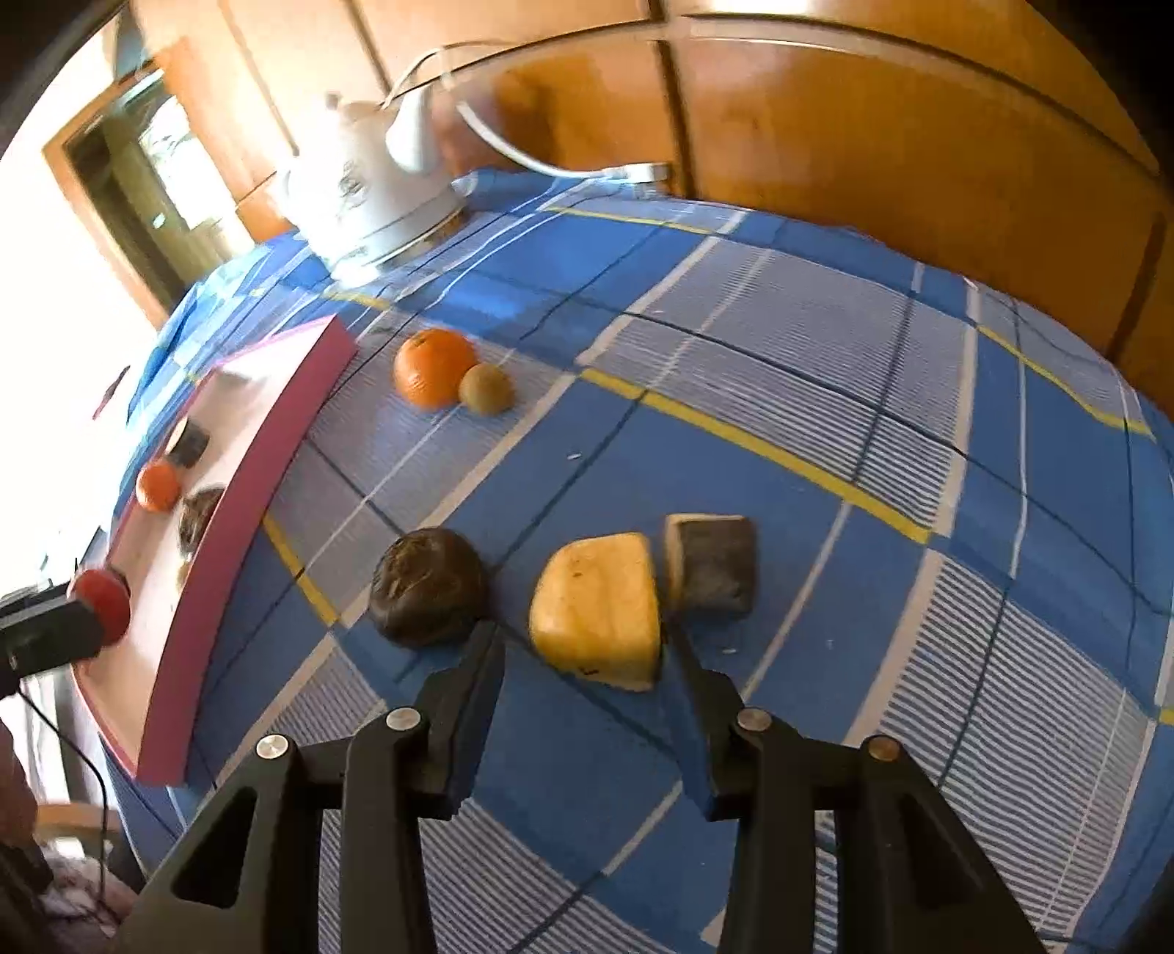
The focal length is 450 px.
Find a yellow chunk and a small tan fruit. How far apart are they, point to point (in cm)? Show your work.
Yellow chunk: at (593, 607), depth ≈ 11.6 cm
Small tan fruit: at (486, 389), depth ≈ 19.1 cm
Difference across the image ≈ 9.0 cm
Depth difference = 19.1 − 11.6 = 7.5 cm
Straight-line distance = √(difference across the image² + depth difference²) = √(9.0² + 7.5²) = 11.7 cm
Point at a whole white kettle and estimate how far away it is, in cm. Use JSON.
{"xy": [368, 190], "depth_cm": 27.1}
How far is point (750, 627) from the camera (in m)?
0.132
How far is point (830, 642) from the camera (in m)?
0.123
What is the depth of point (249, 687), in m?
0.154
